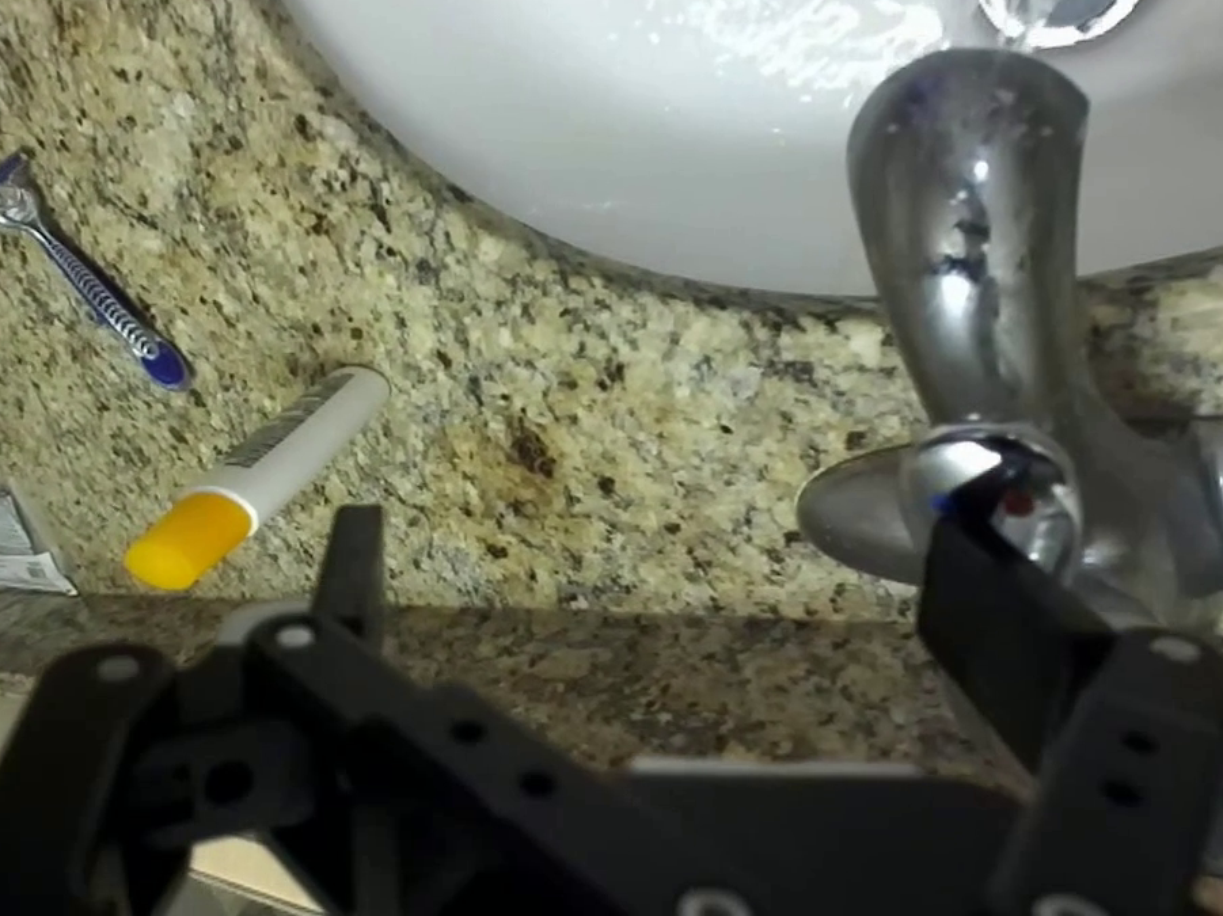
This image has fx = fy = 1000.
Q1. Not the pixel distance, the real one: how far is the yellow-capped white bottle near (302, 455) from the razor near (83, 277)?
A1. 0.169 m.

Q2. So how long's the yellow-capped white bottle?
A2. 0.118 m.

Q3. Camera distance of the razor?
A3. 0.448 m.

